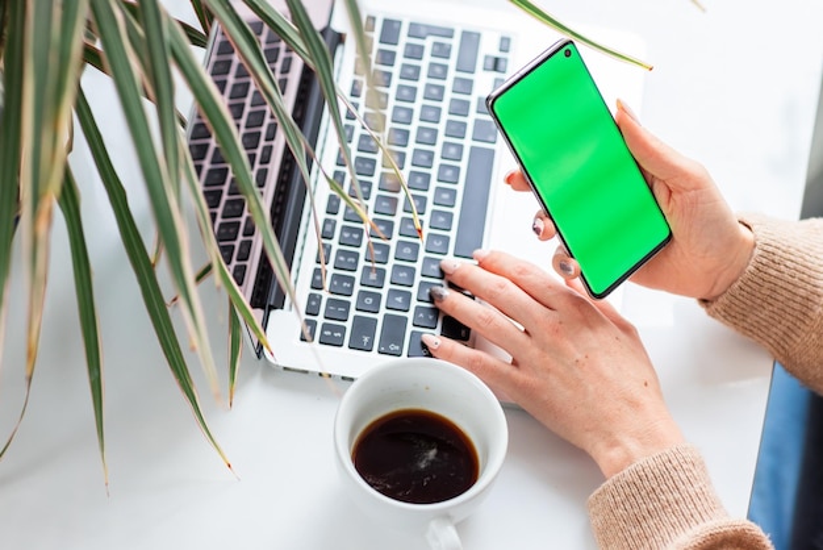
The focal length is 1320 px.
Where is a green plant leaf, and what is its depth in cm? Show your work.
Position in the image: (142, 270)
Edges: (79, 94), (229, 467)
Size in pixels = √((229 − 79)² + (467 − 94)²) = 402 px
Actual size ≈ 23.7 cm
Distance from the camera = focal length × actual size ÷ size in pixels = 1320 × 23.7 ÷ 402 = 77.8 cm
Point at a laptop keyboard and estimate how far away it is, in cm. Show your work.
Position in the image: (416, 142)
Edges: (318, 342), (418, 24)
Size in pixels = √((418 − 318)² + (342 − 24)²) = 333 px
Actual size ≈ 24.5 cm
Distance from the camera = focal length × actual size ÷ size in pixels = 1320 × 24.5 ÷ 333 = 97.1 cm
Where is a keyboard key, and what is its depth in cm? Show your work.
Position in the image: (475, 201)
Edges: (464, 257), (484, 148)
Size in pixels = √((484 − 464)² + (257 − 148)²) = 111 px
Actual size ≈ 8.2 cm
Distance from the camera = focal length × actual size ÷ size in pixels = 1320 × 8.2 ÷ 111 = 97.5 cm
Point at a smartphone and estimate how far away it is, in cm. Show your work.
Position in the image: (579, 166)
Edges: (529, 63), (631, 271)
Size in pixels = √((631 − 529)² + (271 − 63)²) = 232 px
Actual size ≈ 15.7 cm
Distance from the camera = focal length × actual size ÷ size in pixels = 1320 × 15.7 ÷ 232 = 89.3 cm
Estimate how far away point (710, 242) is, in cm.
92.9
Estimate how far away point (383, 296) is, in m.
0.931
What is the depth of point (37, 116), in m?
0.622
